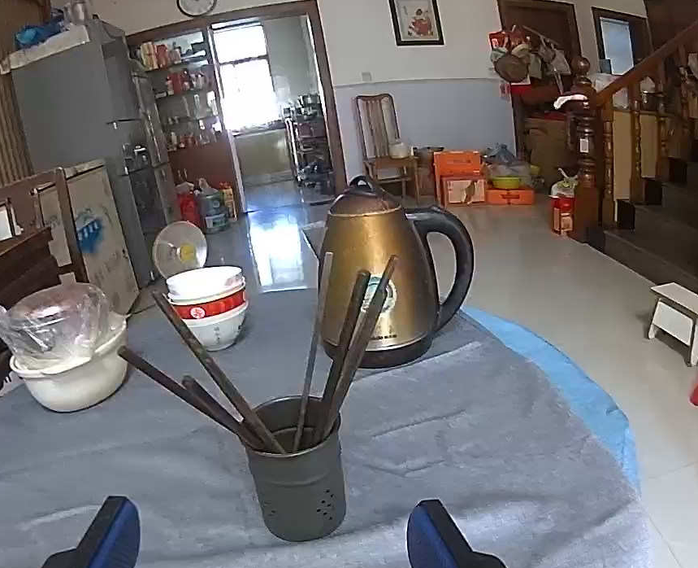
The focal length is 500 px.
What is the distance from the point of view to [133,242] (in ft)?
9.405

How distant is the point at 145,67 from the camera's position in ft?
13.806

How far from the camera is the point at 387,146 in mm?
4685

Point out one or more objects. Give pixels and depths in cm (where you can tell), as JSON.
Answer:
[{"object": "kettle", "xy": [381, 303]}, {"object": "dark holder", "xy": [296, 478], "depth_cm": 35.7}]

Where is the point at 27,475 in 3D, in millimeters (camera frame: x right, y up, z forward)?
(-380, -219, 472)

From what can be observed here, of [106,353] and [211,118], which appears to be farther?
[211,118]

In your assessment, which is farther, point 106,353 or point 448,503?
point 106,353

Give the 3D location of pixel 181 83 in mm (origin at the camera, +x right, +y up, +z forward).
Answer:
(-1513, 1991, 4372)

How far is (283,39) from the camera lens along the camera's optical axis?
177.00 inches

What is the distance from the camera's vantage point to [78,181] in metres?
2.126

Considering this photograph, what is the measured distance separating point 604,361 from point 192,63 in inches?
169.22

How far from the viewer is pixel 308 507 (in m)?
0.370

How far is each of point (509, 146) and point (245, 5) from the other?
2923mm

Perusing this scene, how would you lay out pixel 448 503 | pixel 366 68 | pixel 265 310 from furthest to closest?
1. pixel 366 68
2. pixel 265 310
3. pixel 448 503

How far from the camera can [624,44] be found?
4.690m

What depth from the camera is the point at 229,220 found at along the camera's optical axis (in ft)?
14.824

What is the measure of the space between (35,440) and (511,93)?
5207mm

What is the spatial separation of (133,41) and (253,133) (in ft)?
5.061
